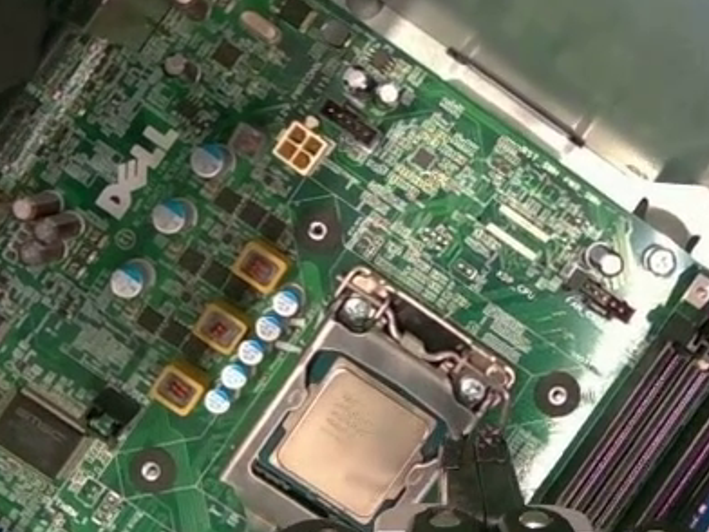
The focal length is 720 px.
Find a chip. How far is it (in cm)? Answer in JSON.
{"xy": [28, 429], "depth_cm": 17.9}
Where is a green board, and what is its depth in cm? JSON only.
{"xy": [458, 209], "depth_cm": 18.5}
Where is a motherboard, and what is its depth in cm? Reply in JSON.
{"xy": [281, 263], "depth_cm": 17.6}
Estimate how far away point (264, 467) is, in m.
0.180
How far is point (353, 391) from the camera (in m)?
0.179
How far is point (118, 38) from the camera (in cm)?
17.0
